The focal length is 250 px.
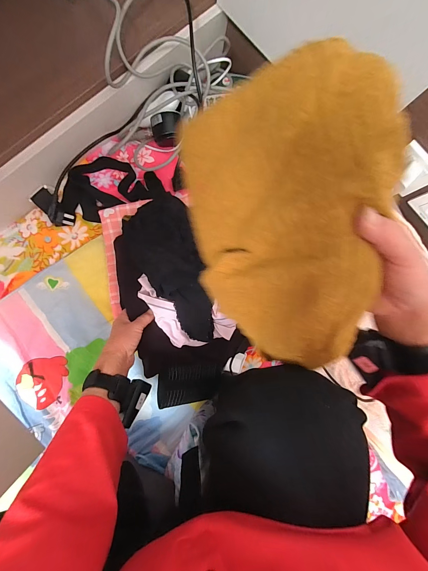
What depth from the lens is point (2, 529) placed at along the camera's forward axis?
0.214 meters

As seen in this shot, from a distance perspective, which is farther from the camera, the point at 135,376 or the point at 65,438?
the point at 135,376

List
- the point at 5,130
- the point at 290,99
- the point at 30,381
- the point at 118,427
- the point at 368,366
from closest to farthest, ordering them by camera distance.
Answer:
the point at 290,99 < the point at 368,366 < the point at 118,427 < the point at 5,130 < the point at 30,381

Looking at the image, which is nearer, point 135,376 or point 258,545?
point 258,545

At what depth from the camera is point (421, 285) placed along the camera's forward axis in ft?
0.699

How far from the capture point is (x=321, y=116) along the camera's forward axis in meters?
0.186

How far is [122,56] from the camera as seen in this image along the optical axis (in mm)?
465

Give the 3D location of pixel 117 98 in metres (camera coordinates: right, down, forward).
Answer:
(-0.205, -0.398, 0.538)

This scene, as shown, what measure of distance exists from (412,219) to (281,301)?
50.1 centimetres

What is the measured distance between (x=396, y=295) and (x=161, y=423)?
1.684ft

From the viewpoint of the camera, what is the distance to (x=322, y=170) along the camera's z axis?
0.193 metres

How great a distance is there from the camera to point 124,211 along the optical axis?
53.3 cm

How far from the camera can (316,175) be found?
0.639ft

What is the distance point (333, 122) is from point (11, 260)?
62.1 centimetres

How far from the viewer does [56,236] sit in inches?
21.48

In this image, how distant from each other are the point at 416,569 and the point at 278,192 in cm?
27.8

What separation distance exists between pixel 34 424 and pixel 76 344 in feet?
0.613

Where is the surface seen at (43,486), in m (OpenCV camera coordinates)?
(-0.159, 0.187, 0.237)

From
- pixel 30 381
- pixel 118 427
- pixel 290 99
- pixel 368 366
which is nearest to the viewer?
pixel 290 99

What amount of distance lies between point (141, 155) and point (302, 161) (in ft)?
1.566

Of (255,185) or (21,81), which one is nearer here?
(255,185)

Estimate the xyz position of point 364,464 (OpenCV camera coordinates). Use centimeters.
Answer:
(15.3, 18.2, 25.8)

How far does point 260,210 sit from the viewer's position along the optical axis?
0.725 feet
